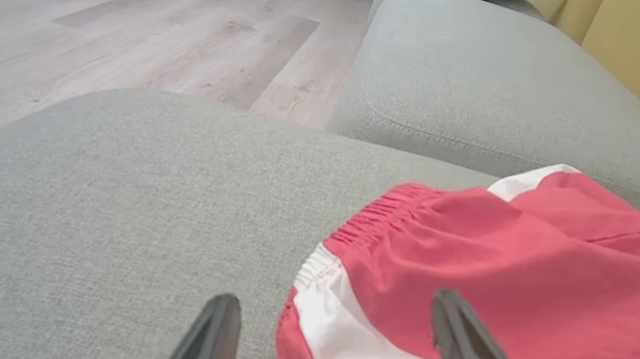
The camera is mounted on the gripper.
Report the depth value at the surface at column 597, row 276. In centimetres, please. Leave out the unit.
18.5
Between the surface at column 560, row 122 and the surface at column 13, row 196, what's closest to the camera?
surface at column 13, row 196
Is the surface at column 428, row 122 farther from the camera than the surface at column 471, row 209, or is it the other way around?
surface at column 428, row 122
